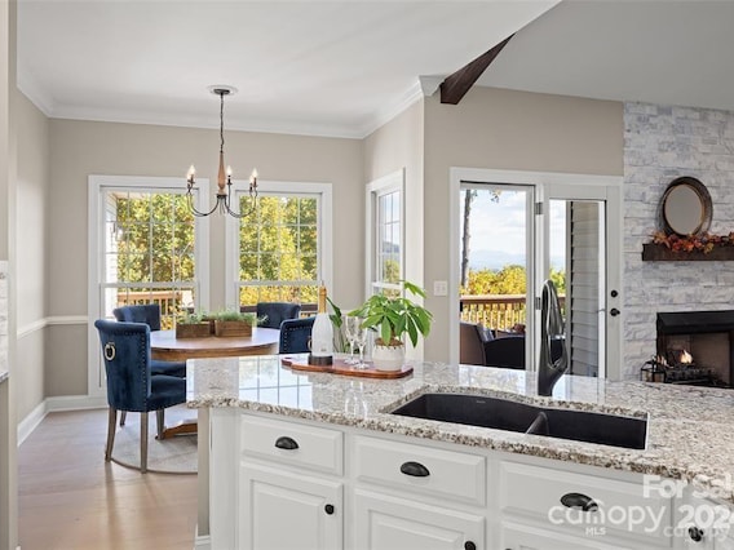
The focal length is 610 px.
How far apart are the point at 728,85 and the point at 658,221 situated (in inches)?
47.6

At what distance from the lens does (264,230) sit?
605 centimetres

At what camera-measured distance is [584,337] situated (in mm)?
5266

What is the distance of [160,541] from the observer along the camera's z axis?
2.93 meters

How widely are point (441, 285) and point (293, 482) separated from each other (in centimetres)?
292

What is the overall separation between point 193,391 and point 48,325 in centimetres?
398

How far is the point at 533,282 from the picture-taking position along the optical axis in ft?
16.5

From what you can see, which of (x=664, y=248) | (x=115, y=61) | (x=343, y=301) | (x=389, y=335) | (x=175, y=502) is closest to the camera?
(x=389, y=335)

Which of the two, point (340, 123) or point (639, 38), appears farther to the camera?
point (340, 123)

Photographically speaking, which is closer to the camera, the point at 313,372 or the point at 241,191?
the point at 313,372

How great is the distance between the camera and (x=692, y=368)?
545 cm

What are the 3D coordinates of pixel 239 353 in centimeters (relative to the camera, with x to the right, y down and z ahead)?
(-85, 52, 405)

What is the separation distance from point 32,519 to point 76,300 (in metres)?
2.71

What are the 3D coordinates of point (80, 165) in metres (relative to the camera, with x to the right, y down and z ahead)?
(-2.58, -0.98, 5.48)

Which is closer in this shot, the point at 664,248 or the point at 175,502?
the point at 175,502

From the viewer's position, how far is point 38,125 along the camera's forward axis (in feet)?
16.5

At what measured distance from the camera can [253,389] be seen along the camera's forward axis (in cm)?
219

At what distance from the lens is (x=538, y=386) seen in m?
2.09

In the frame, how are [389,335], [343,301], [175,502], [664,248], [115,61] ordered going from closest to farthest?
1. [389,335]
2. [175,502]
3. [115,61]
4. [664,248]
5. [343,301]

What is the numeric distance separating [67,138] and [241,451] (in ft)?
14.6

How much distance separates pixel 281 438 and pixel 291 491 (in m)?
0.17

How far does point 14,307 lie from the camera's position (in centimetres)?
270

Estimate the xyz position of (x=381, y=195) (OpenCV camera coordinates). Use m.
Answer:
(0.14, -0.77, 5.91)
